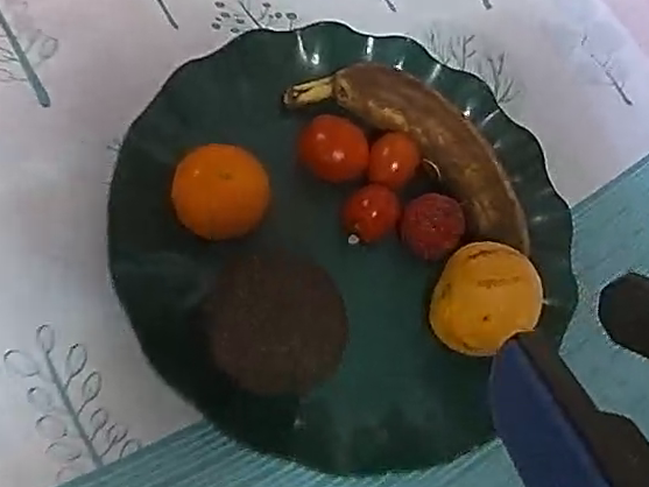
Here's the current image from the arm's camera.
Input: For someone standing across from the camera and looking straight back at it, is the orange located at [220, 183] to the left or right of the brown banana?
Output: right
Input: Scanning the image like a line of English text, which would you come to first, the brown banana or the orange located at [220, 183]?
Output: the orange
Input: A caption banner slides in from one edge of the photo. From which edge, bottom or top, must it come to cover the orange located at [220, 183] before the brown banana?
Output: bottom
